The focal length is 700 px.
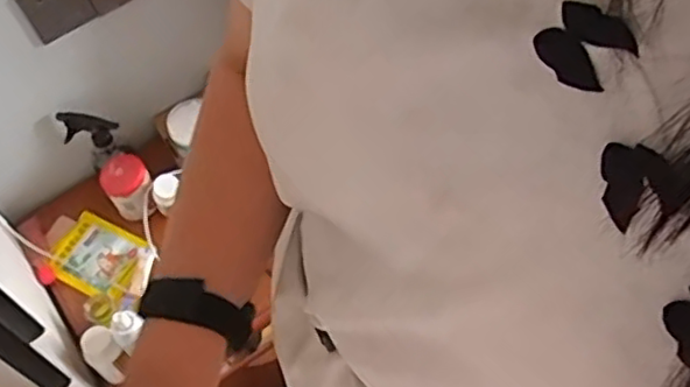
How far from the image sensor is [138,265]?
1.067 metres

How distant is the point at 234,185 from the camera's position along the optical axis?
0.440 metres

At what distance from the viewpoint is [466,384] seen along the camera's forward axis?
270mm

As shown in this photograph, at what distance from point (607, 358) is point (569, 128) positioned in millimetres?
66

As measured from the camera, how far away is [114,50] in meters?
1.035

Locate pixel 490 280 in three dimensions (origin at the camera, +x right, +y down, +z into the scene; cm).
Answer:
(4.8, 2.9, 23.2)

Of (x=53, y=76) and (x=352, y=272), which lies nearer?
(x=352, y=272)

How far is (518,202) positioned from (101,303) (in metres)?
0.885

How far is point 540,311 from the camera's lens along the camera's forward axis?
0.218 metres

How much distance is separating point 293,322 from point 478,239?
0.838 feet

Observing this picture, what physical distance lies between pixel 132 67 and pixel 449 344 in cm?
91.8

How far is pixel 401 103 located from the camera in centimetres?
23.6

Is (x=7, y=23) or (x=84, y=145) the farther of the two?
(x=84, y=145)

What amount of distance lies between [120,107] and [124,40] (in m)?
0.117

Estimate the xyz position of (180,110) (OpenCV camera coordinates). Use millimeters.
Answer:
(-256, -129, 1091)

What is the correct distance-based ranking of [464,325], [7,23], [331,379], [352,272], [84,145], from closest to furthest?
1. [464,325]
2. [352,272]
3. [331,379]
4. [7,23]
5. [84,145]

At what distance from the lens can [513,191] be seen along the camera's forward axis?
8.65 inches

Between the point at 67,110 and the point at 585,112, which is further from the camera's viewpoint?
the point at 67,110

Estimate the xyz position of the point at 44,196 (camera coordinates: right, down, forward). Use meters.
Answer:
(-0.478, 0.005, 1.120)

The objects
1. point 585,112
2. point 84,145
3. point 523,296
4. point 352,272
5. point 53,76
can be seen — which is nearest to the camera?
point 585,112

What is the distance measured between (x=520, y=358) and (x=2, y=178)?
0.994 meters

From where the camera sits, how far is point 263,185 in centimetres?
44.2

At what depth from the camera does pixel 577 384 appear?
0.690ft
